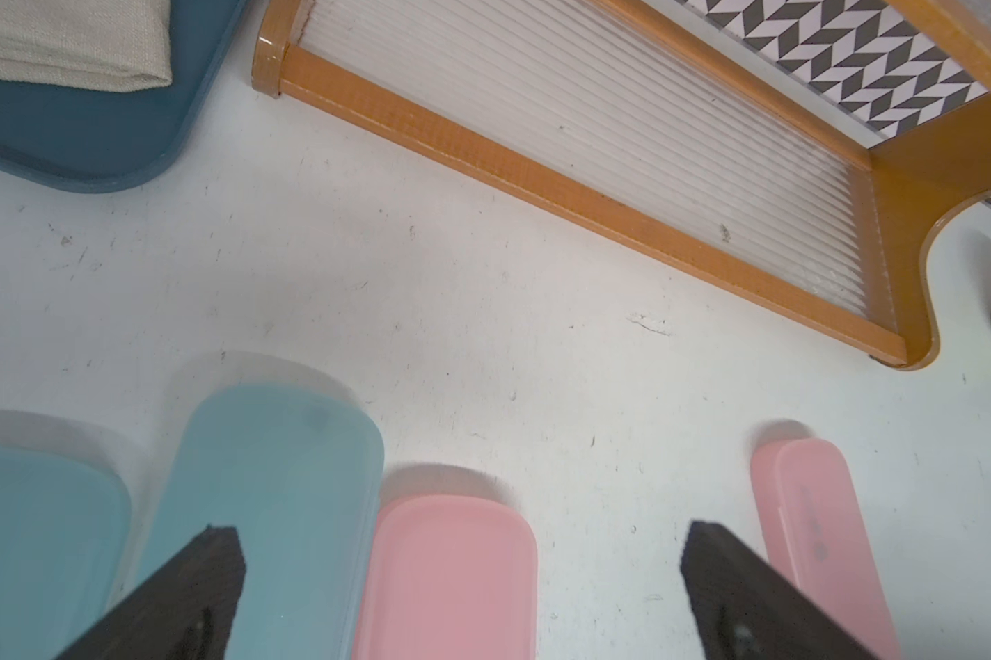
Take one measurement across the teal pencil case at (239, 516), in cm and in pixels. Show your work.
True size ~ 8.3 cm
Edge pixels: (159, 501), (370, 543)
Size in pixels = sqrt((370 - 159)**2 + (543 - 501)**2) = 215 px
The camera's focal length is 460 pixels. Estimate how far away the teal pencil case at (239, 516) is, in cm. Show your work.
Depth = focal length * true size / size in pixels = 460 * 8.3 / 215 = 17.8 cm
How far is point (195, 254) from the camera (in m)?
0.20
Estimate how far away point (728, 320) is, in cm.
33.1
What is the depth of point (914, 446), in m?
0.38
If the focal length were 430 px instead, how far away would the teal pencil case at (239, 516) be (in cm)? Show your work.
Depth = focal length * true size / size in pixels = 430 * 8.3 / 215 = 16.6 cm
